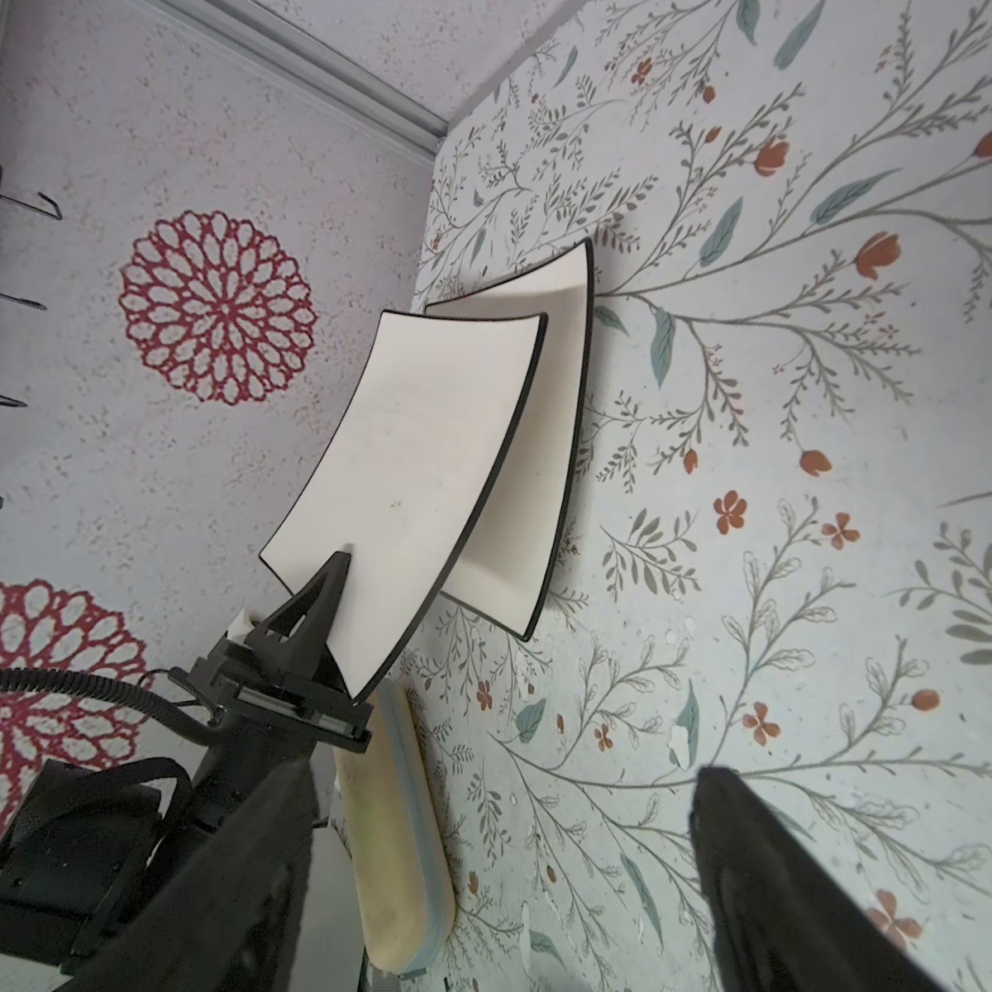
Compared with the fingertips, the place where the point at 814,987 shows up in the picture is lower.
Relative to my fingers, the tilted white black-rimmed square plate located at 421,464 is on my left.
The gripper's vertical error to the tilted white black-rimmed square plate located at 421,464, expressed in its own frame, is 0.063 m down.
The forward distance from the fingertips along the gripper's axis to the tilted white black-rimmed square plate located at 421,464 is 0.264 m.
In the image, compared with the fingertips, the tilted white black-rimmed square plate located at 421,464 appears higher.
